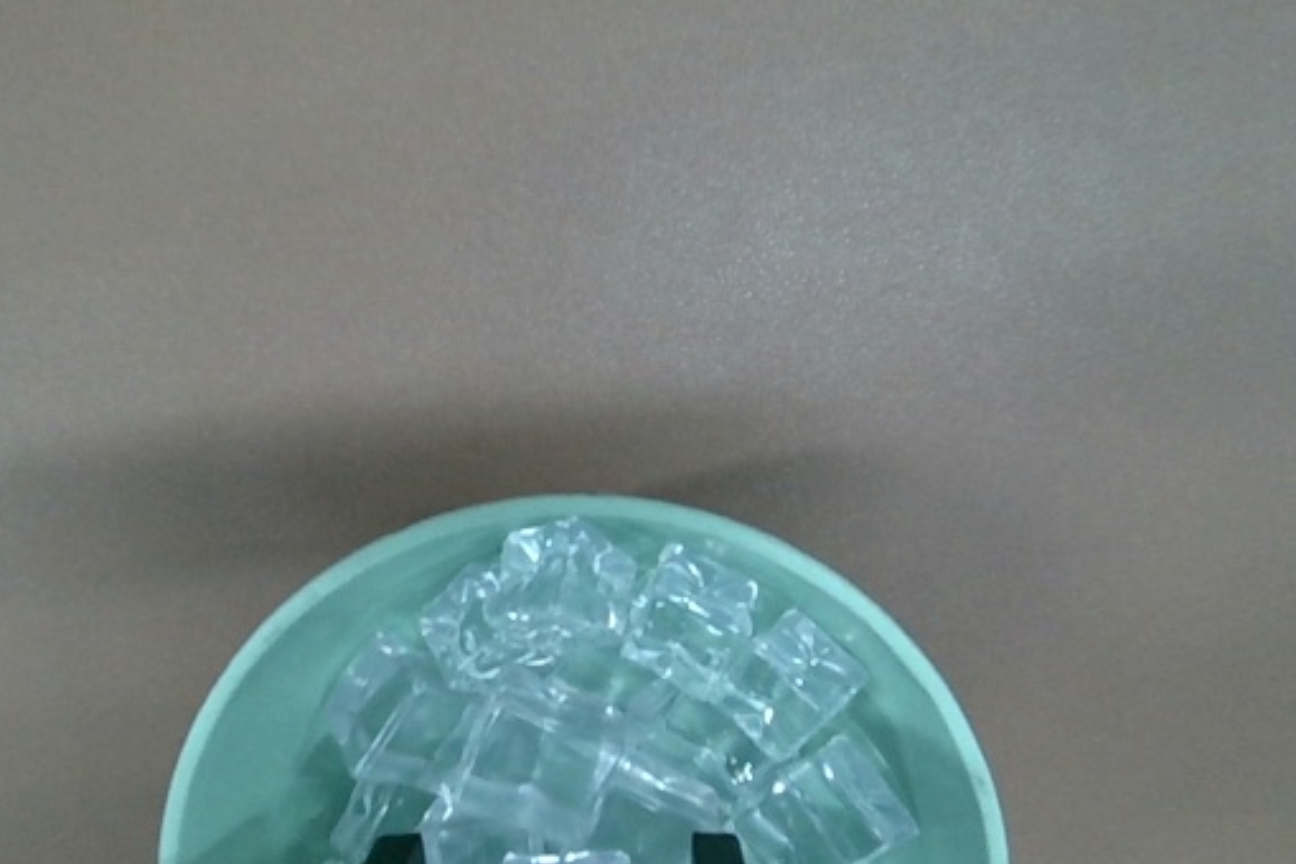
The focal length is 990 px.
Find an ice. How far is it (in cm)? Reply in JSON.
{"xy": [794, 677], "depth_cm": 17.9}
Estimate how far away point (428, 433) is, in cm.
19.9
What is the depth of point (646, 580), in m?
0.177
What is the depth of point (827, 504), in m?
0.198
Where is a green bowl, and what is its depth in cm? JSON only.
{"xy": [255, 791], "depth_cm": 17.0}
